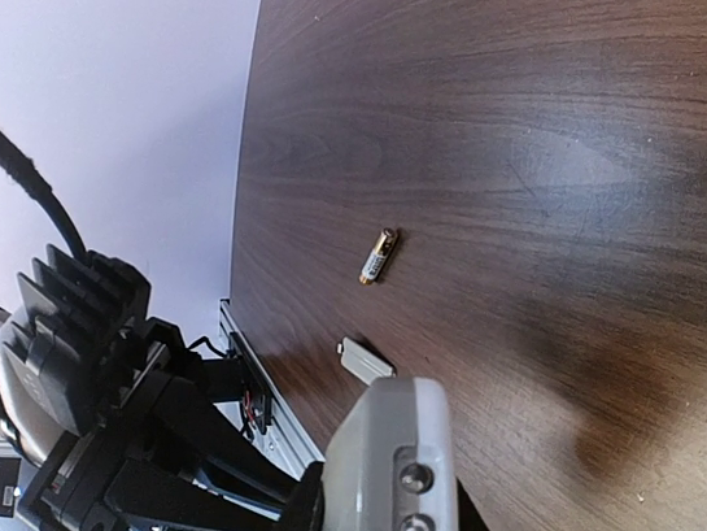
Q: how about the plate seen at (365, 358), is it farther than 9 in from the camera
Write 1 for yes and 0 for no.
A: 1
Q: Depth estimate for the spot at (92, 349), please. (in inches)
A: Maybe 3.2 in.
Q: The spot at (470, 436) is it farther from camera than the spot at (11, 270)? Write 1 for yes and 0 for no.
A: 0
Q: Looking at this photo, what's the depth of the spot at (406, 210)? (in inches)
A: Close to 10.4 in.
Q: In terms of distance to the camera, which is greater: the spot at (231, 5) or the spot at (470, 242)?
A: My answer is the spot at (231, 5).
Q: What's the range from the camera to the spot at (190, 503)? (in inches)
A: Approximately 4.9 in.
